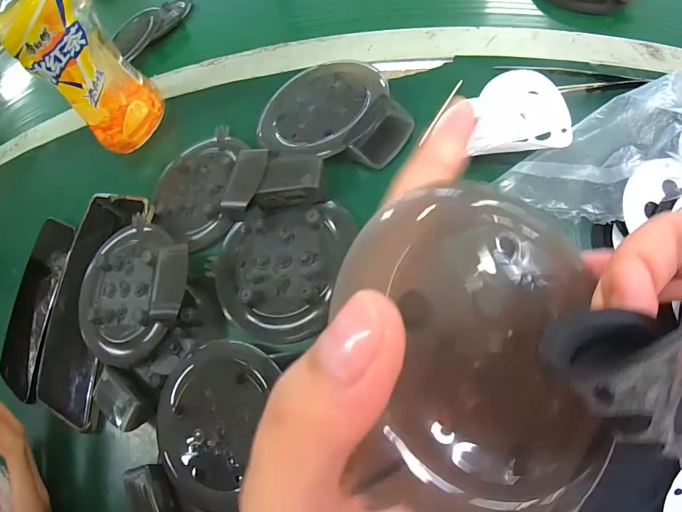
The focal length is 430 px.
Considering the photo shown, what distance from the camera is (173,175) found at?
1.000ft

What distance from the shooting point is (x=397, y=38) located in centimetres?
31.0

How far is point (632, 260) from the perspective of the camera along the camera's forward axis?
0.086 m

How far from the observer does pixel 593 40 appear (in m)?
0.267

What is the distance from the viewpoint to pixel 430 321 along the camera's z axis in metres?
0.093

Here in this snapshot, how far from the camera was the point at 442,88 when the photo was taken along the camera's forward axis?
27.9 centimetres

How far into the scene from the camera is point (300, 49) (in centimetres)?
33.2

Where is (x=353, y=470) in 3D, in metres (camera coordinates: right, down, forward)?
(0.001, 0.041, 0.077)

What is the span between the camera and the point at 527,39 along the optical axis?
0.922ft

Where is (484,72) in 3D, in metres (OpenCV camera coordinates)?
(0.093, -0.132, 0.275)

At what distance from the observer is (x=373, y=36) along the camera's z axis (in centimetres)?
31.8
